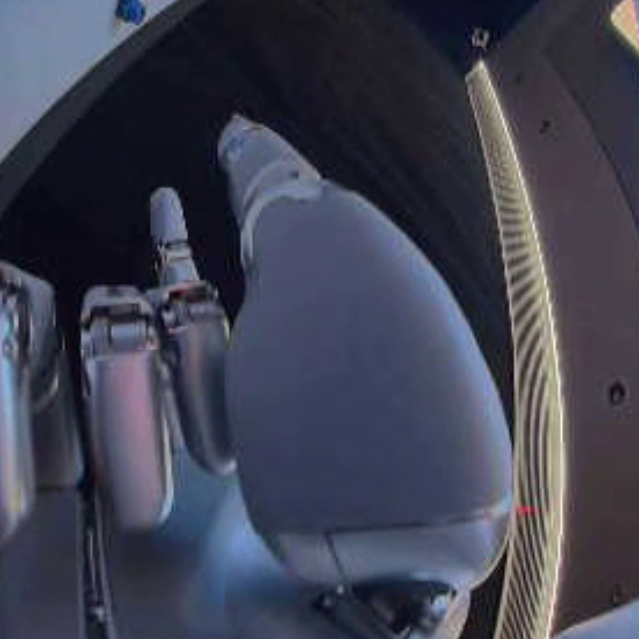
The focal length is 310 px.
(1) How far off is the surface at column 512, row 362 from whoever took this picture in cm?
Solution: I'd estimate 141 centimeters.
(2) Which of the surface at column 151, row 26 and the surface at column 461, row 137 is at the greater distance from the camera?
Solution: The surface at column 461, row 137 is further away.
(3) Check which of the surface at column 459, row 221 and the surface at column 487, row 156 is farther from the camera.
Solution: The surface at column 487, row 156 is further away.
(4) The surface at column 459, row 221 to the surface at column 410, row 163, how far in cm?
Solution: About 36 centimeters, straight-line.
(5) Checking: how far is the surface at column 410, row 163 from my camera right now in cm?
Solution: Somewhere near 127 centimeters.
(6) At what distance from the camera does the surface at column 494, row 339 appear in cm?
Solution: Looks like 139 centimeters.
